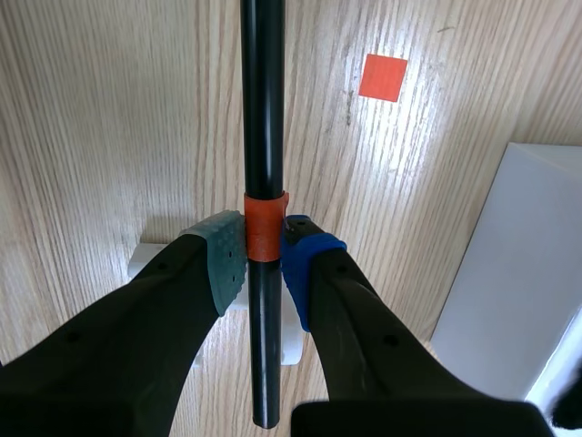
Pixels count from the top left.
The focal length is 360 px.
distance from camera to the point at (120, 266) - 7.8 in
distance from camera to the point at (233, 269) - 4.3 in
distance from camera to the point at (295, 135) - 6.8 in
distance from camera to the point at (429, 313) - 9.7 in
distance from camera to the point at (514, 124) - 7.2 in
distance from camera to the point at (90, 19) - 5.5 in
